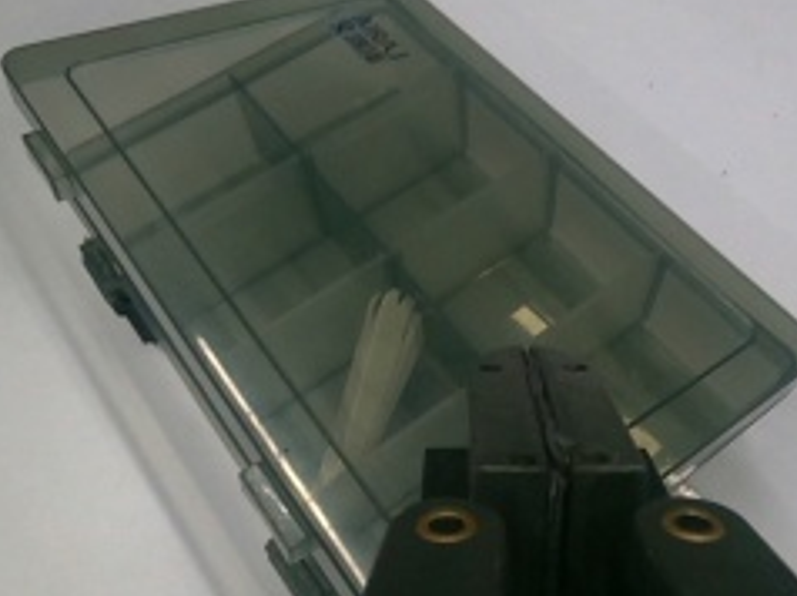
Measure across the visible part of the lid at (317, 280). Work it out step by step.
True size ≈ 13.4 cm
Opposite edges: (182, 366), (564, 124)
Size in pixels = √((564 − 182)² + (366 − 124)²) = 452 px
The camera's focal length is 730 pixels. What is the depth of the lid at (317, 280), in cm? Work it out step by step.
Distance = focal length × true size ÷ size in pixels = 730 × 13.4 ÷ 452 = 21.6 cm
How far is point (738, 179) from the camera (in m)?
0.270
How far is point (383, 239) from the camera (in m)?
0.215
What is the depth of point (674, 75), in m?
0.295
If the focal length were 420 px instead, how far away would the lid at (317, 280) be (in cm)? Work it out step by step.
Distance = focal length × true size ÷ size in pixels = 420 × 13.4 ÷ 452 = 12.5 cm
